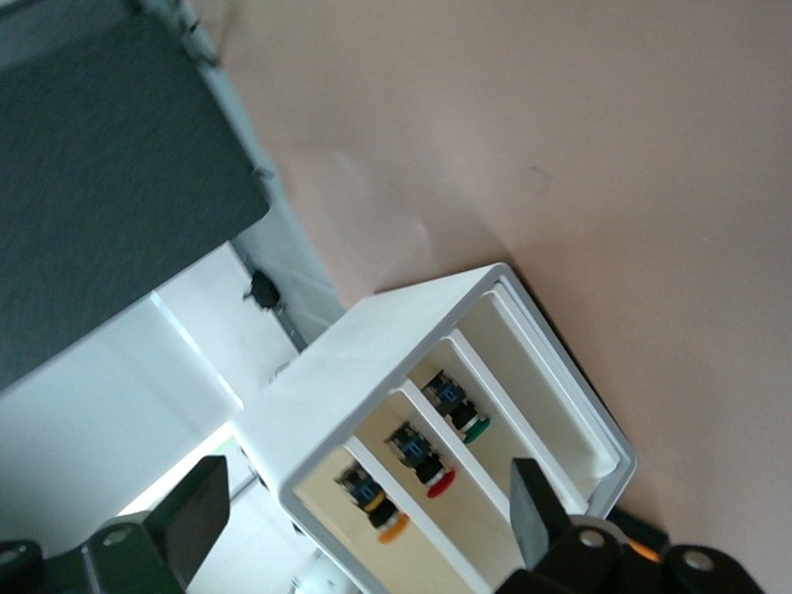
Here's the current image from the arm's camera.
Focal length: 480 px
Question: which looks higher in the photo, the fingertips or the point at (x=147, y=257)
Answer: The point at (x=147, y=257).

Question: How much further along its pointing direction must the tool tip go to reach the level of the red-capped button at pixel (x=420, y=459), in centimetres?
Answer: Approximately 32.0 centimetres.

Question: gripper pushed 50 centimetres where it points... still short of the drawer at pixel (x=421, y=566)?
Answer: No.

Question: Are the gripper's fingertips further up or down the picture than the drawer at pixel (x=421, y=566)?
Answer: Up.

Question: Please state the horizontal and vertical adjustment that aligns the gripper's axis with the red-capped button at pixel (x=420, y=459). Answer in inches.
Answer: 1.2 inches right, 5.1 inches down.

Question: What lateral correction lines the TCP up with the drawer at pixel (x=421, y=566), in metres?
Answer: 0.031 metres right.

